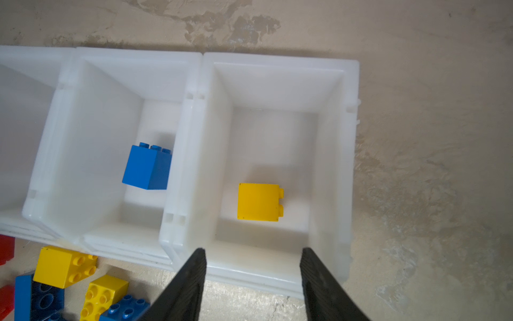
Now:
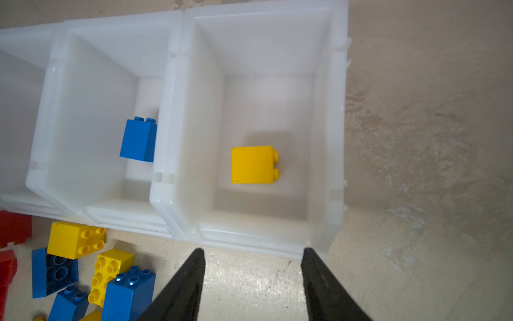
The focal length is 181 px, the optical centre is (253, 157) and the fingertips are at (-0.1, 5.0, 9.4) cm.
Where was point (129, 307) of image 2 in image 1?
out of view
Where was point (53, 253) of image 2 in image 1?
[40, 281]
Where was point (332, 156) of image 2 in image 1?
[341, 207]
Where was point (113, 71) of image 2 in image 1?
[121, 95]
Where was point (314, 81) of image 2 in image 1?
[318, 122]
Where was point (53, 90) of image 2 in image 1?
[60, 117]
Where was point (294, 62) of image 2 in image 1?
[301, 103]
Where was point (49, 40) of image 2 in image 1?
[58, 63]
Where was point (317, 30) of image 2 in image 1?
[327, 84]
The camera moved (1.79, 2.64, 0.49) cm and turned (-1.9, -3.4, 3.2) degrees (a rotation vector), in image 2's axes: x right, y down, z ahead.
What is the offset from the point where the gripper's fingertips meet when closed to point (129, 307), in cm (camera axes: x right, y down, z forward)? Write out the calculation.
Match in image 1: out of view, so can't triangulate
Depth by eye: about 17.7 cm
Right of the camera: about -12.2 cm
Down from the camera: about 13.8 cm
Offset = (right, down, depth) - fingertips = (-12.2, 13.8, 17.7) - (-0.1, 5.0, 9.4) = (-12.1, 8.8, 8.3) cm
Would the fingertips close on that exact spot? no
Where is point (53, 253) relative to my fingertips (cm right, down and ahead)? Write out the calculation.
Match in image 1: (40, 281)
Lens distortion: small
Without the rotation = (40, 281) rotated by (1.9, 3.4, -3.2) degrees = (74, 275)
Disparity in y = 275 - 253 = 22 px
Pixels from centre = 275 - 157 = 118 px
Depth = (focal length * move down - pixels from centre * move ahead) / disparity = (181 * 2.64 - 118 * 0.49) / 22 = (477.84 - 57.82) / 22 = 420.02 / 22 = 19.1 cm
Right of the camera: about -21.3 cm
Down from the camera: about 9.6 cm
Offset = (right, down, depth) - fingertips = (-21.3, 9.6, 19.1) - (-0.1, 5.0, 9.4) = (-21.2, 4.6, 9.7) cm
Would the fingertips close on that exact spot? no
